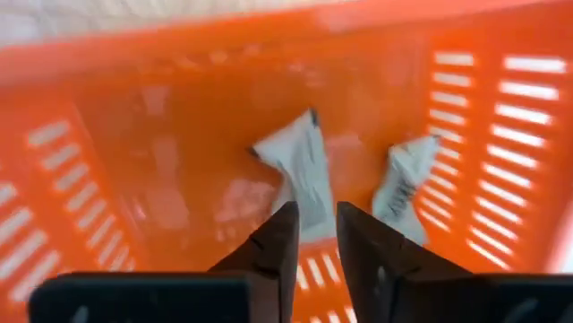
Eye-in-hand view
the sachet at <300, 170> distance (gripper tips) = 1.7 centimetres
